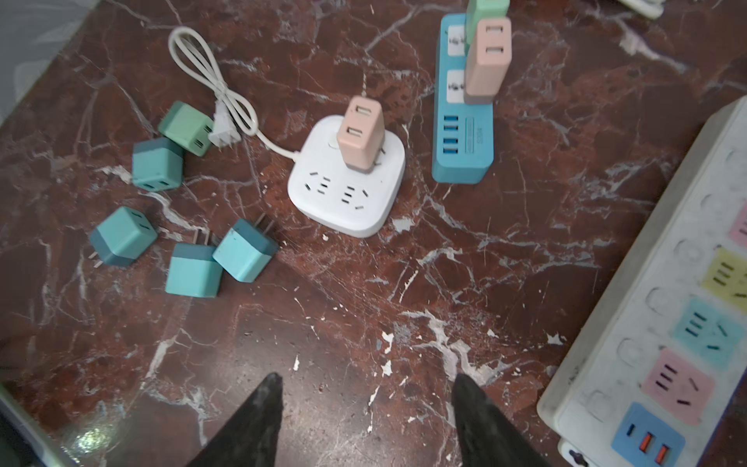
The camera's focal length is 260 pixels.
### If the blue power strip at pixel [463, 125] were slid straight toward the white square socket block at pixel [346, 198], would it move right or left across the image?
left

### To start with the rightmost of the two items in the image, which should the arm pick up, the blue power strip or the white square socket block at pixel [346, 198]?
the blue power strip

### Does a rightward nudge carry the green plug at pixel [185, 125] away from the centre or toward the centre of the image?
toward the centre

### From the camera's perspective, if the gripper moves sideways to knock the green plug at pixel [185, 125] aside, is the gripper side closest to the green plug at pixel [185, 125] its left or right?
left

